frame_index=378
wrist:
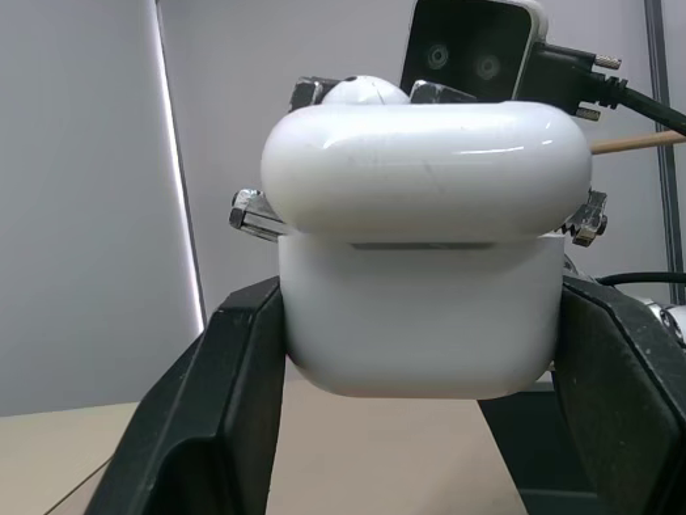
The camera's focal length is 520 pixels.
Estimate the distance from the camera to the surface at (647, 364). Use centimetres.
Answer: 6.3 centimetres
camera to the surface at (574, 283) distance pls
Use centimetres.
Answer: 8.6 centimetres
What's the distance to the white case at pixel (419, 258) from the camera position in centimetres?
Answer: 8.4 centimetres
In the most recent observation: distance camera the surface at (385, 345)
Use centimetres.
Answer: 8.7 centimetres
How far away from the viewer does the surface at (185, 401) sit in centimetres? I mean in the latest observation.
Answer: 6.4 centimetres
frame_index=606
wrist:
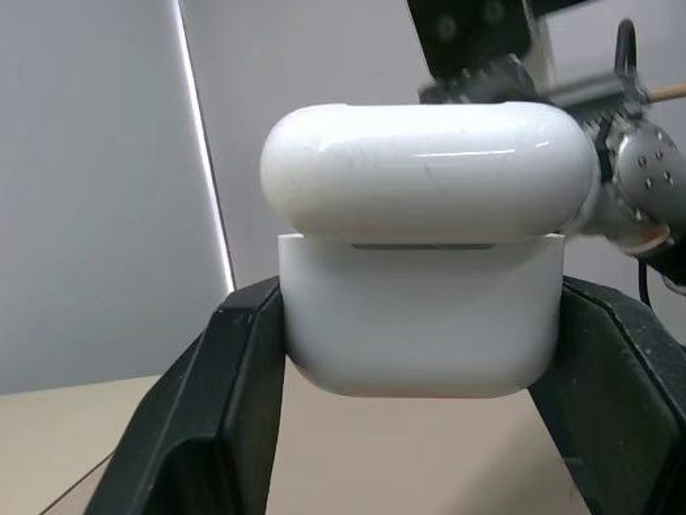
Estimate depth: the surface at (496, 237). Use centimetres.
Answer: 7.8 centimetres
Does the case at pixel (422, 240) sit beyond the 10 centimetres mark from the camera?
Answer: no
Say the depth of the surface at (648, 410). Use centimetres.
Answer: 6.0 centimetres
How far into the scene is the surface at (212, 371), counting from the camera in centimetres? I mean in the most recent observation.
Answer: 6.7 centimetres
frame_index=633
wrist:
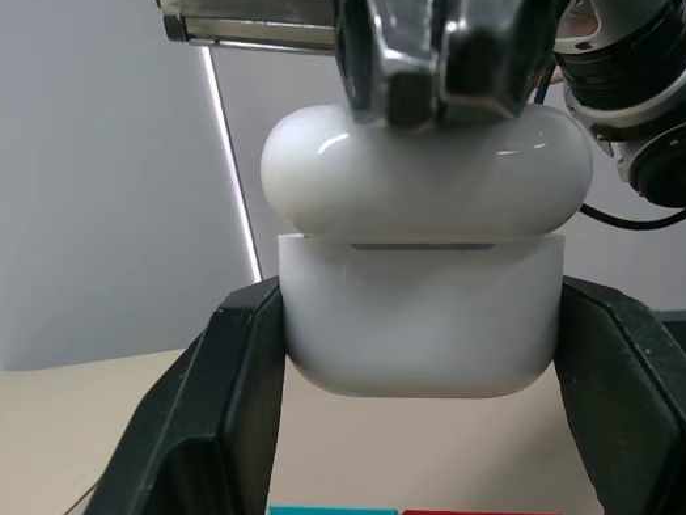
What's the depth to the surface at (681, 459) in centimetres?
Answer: 5.6 centimetres
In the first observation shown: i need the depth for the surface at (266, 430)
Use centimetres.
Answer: 7.9 centimetres
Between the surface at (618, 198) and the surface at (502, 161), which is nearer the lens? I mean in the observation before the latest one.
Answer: the surface at (502, 161)
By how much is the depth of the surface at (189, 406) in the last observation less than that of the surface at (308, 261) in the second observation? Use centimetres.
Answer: 2.4 centimetres
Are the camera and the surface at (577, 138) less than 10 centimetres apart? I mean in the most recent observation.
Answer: yes
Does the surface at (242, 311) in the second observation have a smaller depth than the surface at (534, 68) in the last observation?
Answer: no
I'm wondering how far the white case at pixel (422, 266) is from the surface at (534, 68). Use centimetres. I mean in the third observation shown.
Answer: 3.3 centimetres
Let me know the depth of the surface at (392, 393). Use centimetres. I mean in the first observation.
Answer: 8.9 centimetres
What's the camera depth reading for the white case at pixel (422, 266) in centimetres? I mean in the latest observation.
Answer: 8.2 centimetres
